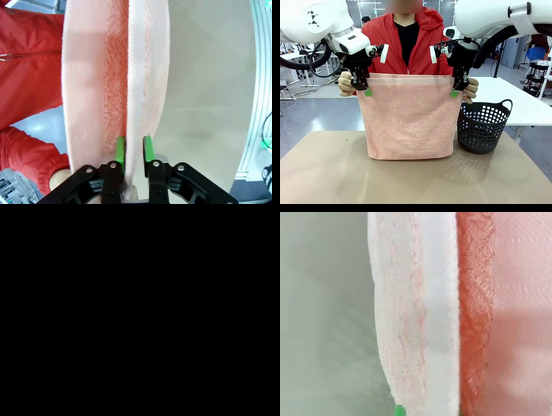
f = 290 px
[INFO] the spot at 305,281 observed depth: 46cm
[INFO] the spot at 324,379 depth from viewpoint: 49cm
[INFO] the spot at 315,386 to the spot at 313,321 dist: 12cm
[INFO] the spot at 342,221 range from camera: 46cm
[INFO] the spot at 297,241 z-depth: 44cm
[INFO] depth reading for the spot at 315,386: 48cm
